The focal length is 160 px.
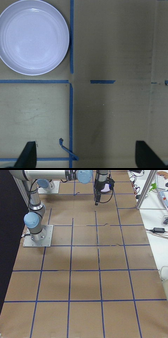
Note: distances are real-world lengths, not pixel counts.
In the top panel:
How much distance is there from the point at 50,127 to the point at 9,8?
1.152ft

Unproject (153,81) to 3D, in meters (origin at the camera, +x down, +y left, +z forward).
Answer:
(-0.007, -0.206, 0.497)

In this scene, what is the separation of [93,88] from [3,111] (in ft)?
0.909

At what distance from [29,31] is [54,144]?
0.342 metres

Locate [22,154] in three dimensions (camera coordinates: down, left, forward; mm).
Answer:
(53, 46, 119)

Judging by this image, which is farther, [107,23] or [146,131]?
[146,131]

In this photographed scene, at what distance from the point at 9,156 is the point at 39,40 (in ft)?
1.184

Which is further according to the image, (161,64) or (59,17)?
(161,64)

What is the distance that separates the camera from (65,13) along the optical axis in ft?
1.479

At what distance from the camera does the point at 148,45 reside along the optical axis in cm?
48.3

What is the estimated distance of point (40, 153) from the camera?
1.607 feet

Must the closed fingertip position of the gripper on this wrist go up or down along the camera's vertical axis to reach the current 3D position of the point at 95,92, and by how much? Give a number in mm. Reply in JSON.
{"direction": "up", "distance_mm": 34}

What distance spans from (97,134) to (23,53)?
325mm

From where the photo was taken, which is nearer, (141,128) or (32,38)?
(32,38)

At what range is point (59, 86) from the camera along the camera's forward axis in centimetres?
47.3

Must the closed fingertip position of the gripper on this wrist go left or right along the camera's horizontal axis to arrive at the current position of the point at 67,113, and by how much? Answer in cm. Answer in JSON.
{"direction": "left", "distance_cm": 5.1}

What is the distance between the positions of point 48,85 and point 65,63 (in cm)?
8.3

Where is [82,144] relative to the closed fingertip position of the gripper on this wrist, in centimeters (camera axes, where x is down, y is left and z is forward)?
(12.7, 0.6, 33.8)

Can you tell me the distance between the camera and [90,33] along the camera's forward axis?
46.4 centimetres

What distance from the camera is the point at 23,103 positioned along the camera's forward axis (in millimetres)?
468

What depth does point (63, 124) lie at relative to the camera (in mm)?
486

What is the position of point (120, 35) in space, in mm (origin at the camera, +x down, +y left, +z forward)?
(-139, -106, 473)

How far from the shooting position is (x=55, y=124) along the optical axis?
48.4 cm

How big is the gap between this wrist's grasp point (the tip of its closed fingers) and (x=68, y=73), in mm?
326

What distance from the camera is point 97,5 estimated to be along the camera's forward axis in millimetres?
457
